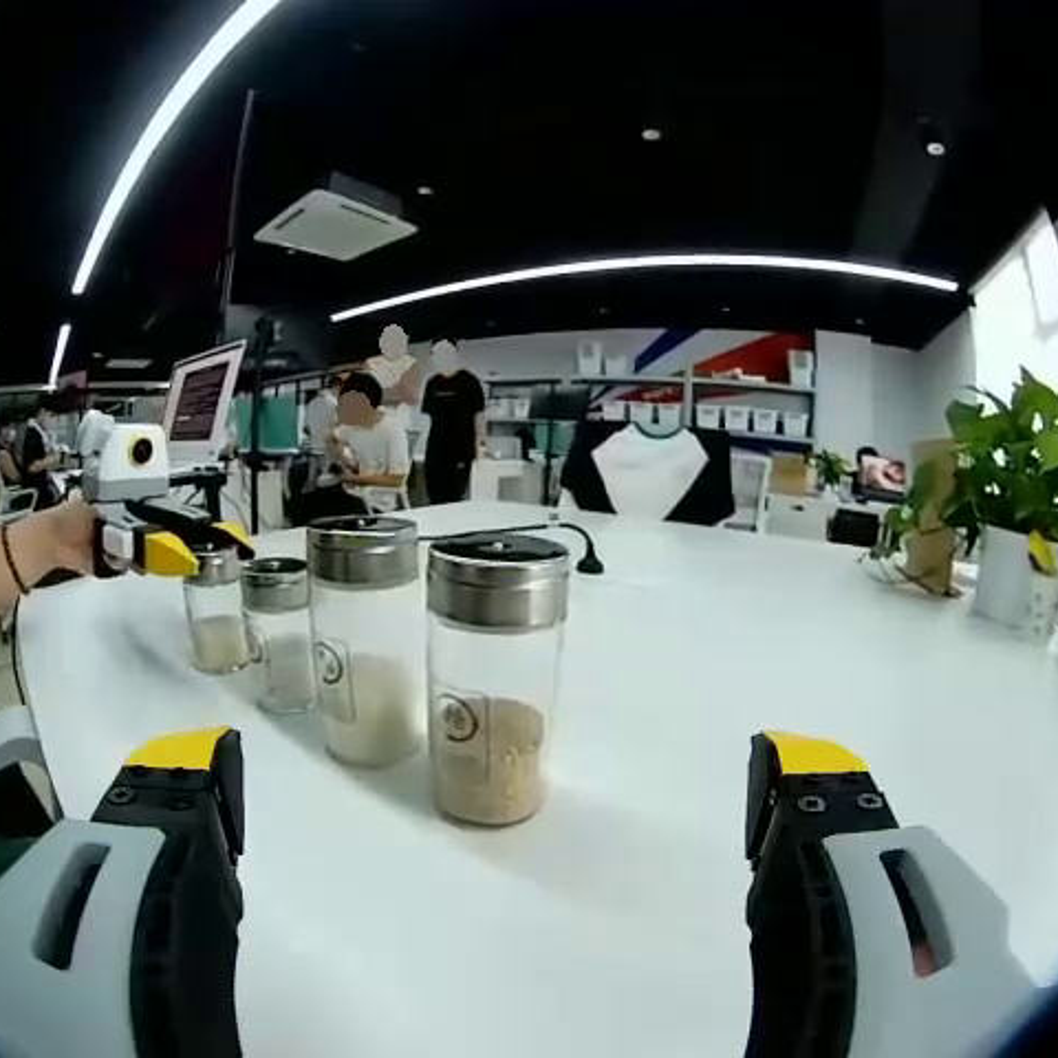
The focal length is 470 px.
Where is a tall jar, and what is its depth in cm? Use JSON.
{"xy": [497, 589], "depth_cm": 15.2}
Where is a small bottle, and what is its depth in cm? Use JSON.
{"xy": [272, 583], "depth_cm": 23.2}
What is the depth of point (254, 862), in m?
0.131
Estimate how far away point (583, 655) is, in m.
0.355
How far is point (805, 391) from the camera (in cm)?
379.9
